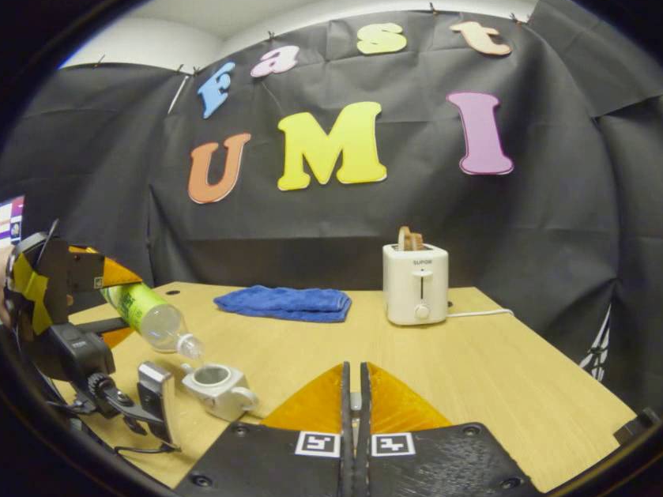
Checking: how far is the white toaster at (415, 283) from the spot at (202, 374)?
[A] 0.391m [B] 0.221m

A

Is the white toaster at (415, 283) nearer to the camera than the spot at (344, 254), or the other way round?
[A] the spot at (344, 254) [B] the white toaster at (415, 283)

B

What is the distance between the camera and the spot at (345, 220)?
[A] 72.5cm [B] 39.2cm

A

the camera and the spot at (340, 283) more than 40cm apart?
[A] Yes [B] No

A

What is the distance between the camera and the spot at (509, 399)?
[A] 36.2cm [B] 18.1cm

B

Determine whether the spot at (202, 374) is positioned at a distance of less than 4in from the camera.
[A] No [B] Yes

A

